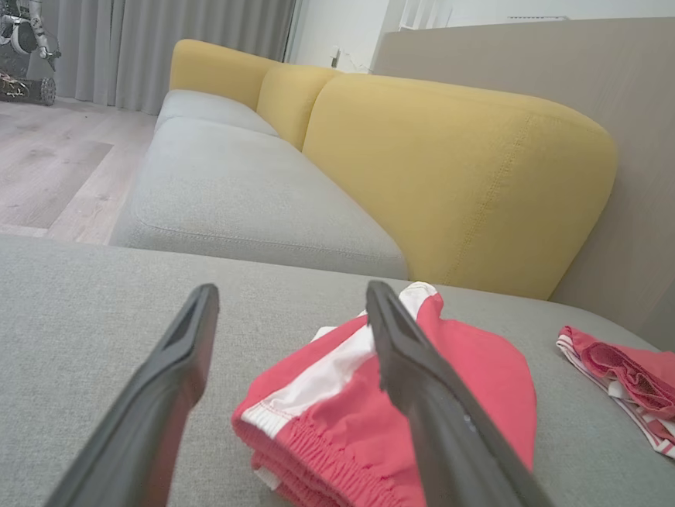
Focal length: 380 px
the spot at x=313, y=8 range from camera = 2.773 metres.
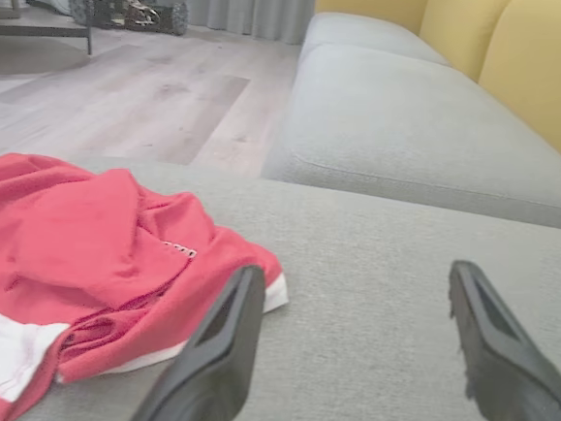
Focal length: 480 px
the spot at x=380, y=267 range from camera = 0.360 metres.
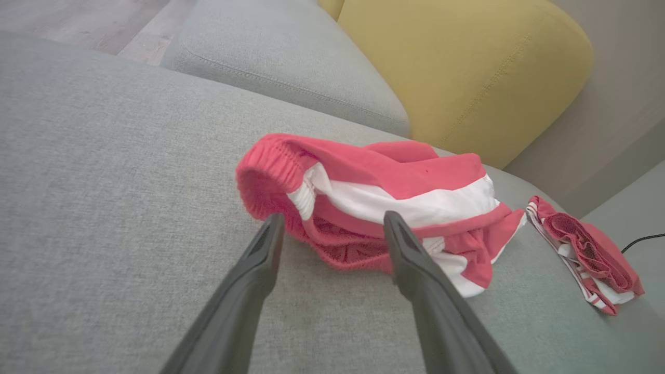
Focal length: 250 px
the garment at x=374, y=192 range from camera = 0.151 metres.
